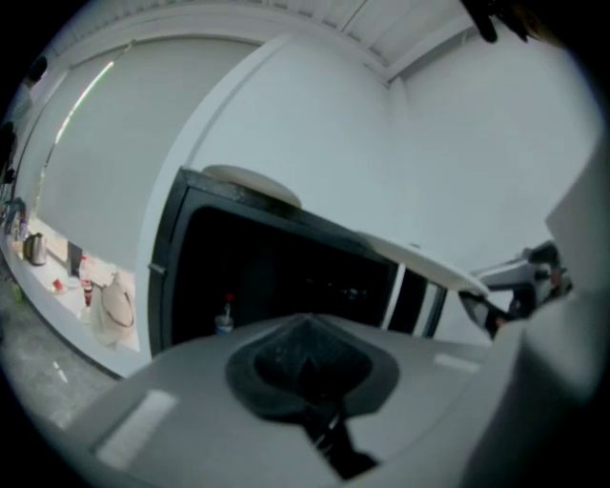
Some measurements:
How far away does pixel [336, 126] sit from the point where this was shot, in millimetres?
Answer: 602
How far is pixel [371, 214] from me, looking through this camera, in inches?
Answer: 26.8
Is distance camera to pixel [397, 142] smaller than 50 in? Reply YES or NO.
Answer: YES
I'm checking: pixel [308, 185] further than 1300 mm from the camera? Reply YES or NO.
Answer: NO
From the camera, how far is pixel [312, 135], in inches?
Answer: 21.9
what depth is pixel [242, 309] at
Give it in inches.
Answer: 16.5
